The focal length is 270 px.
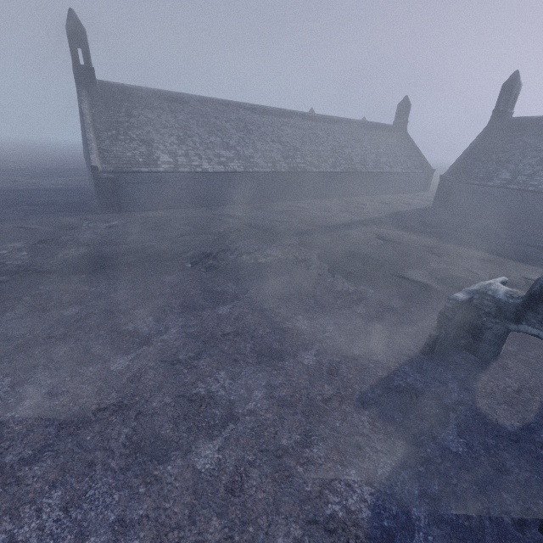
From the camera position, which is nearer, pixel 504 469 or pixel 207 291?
pixel 504 469

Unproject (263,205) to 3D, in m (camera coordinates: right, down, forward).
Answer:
(-0.75, -6.13, 25.33)

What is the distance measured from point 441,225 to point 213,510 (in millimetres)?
24282

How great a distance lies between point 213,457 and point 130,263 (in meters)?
9.64

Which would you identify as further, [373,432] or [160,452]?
[373,432]

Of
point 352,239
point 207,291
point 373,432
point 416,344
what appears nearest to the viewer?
point 373,432

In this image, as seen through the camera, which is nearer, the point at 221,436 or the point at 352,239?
the point at 221,436

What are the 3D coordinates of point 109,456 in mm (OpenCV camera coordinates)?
(-2810, 3206, 4695)

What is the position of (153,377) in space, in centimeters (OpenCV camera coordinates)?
(-273, 247, 630)

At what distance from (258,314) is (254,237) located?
834 cm

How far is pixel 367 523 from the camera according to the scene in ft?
13.3

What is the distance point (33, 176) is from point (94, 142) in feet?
75.2

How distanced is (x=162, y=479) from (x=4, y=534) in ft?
6.63

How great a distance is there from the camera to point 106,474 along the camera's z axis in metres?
4.45

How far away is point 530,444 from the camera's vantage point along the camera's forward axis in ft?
17.5

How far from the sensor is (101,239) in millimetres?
14602

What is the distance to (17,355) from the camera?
22.1ft

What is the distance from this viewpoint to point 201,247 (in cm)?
1436

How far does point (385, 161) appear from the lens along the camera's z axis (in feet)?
119

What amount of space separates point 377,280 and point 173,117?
22.3 m

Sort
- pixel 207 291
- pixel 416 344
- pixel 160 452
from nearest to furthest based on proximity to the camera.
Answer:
pixel 160 452, pixel 416 344, pixel 207 291

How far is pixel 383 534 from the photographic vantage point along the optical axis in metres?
3.94

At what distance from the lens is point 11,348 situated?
6922 mm
